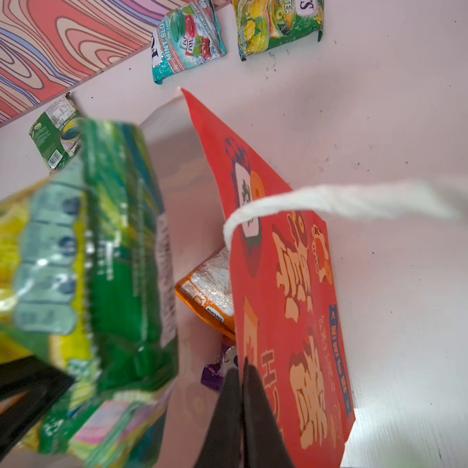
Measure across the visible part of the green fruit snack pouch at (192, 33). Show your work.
Physical size ≈ 13.3 cm
Opposite edges: (151, 52), (217, 23)
Apparent size = √((217 − 151)² + (52 − 23)²) = 72 px
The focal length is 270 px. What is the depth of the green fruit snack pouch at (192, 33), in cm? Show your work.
Depth = focal length × physical size / apparent size = 270 × 13.3 / 72 = 49.9 cm
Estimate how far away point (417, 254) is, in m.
0.31
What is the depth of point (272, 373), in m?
0.11
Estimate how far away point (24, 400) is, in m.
0.10
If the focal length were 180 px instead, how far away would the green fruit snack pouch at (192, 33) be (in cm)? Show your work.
Depth = focal length × physical size / apparent size = 180 × 13.3 / 72 = 33.2 cm
